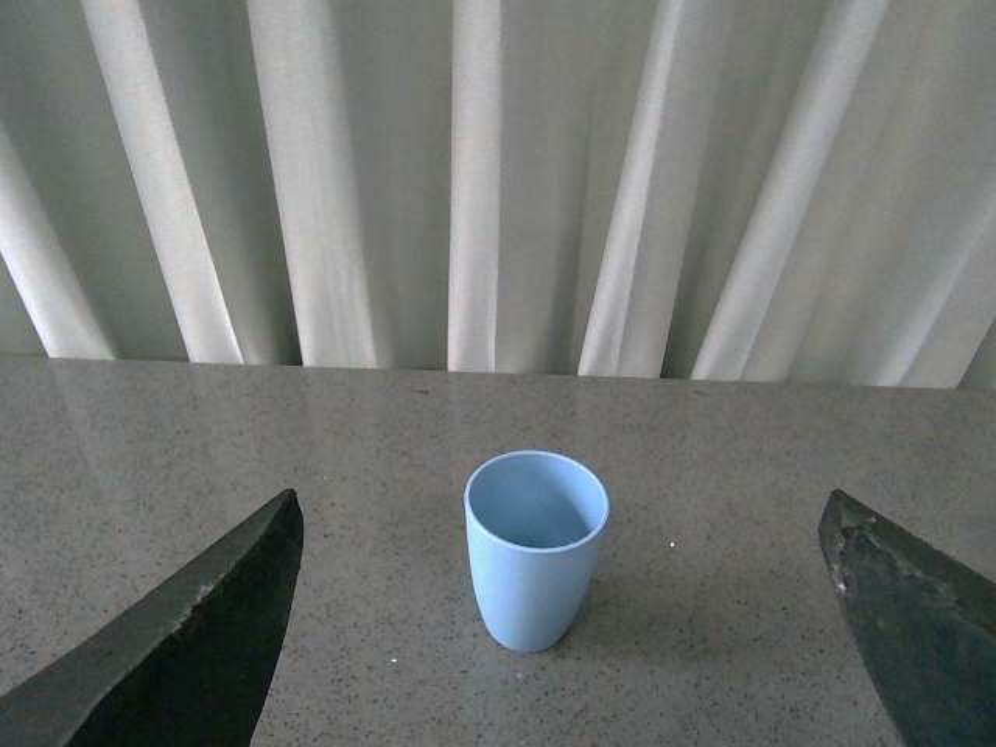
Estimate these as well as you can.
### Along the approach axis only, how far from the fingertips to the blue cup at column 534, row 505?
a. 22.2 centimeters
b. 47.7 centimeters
a.

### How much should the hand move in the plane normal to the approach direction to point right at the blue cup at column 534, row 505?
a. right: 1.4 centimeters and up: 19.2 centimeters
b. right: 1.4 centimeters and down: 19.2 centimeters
b.

